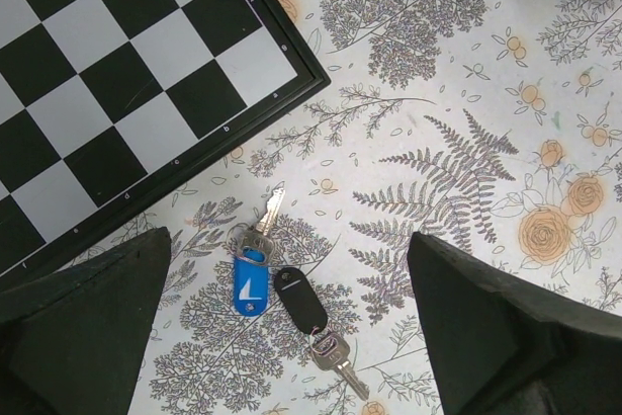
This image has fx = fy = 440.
Prompt: If a curtain were drawn across the photo starting from the right edge, would the black-and-white checkerboard at [77, 64] be hidden before the centre is?
Response: No

Prompt: As a diptych made by cutting this image in two, which panel shows the part of the black-and-white checkerboard at [77, 64], left or right?
Response: Left

